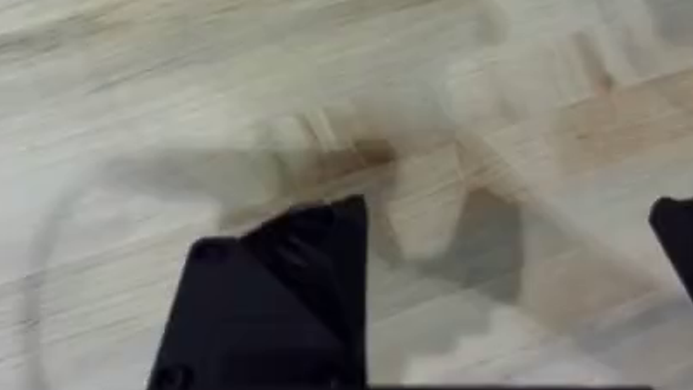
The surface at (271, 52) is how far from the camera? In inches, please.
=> The surface at (271, 52) sits about 15.3 inches away.
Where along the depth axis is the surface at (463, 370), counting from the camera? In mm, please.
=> 400 millimetres from the camera.
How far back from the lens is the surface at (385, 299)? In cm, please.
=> About 39.4 centimetres from the camera.
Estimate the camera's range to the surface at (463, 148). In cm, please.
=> I'd estimate 40.5 centimetres.
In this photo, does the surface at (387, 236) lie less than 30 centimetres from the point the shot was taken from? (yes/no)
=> no
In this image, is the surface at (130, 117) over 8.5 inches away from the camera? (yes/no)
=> yes
